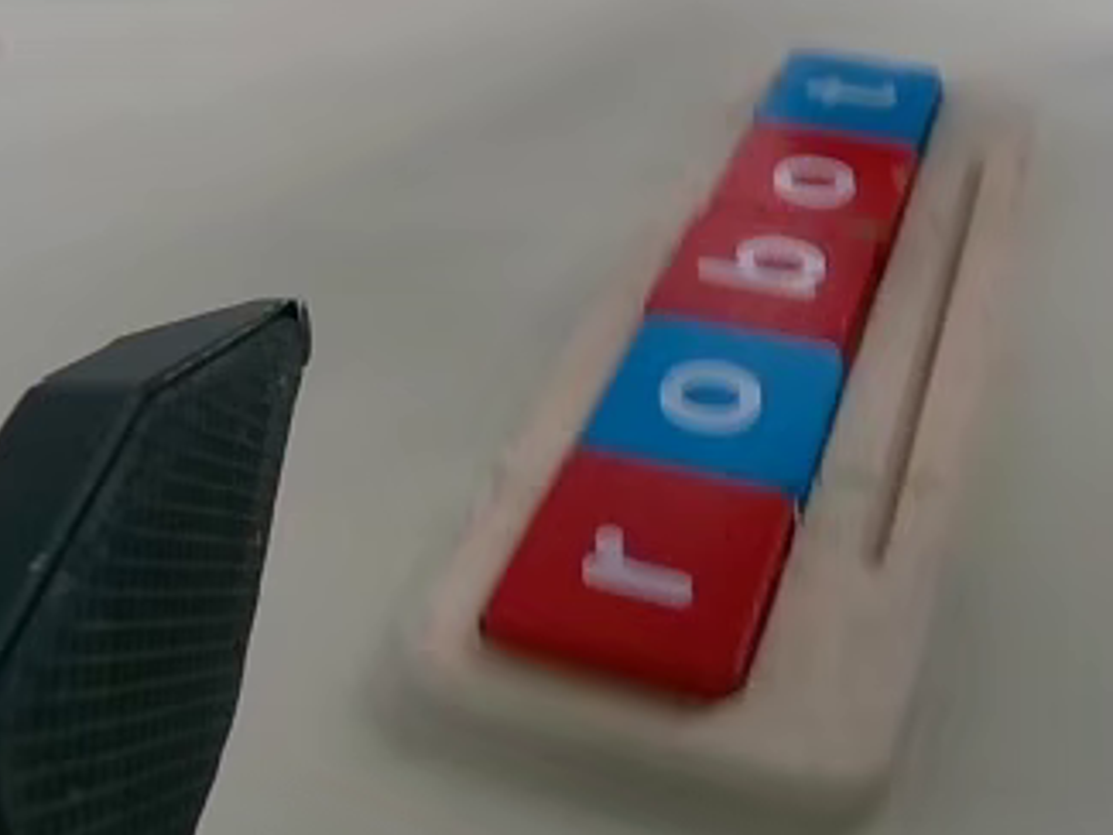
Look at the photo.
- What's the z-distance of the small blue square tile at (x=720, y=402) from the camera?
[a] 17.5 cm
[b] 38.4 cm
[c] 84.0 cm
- a
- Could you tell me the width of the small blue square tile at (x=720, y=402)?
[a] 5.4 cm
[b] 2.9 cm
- b
